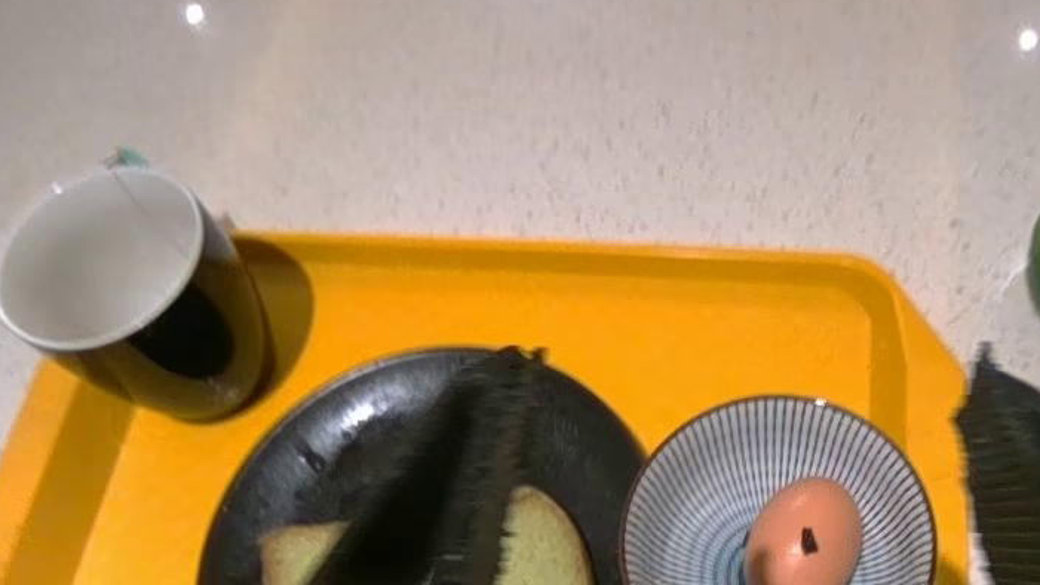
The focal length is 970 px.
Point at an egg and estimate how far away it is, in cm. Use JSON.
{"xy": [806, 532], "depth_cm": 35.4}
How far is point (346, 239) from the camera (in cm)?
47.3
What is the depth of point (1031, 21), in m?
0.51
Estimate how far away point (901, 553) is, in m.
0.36
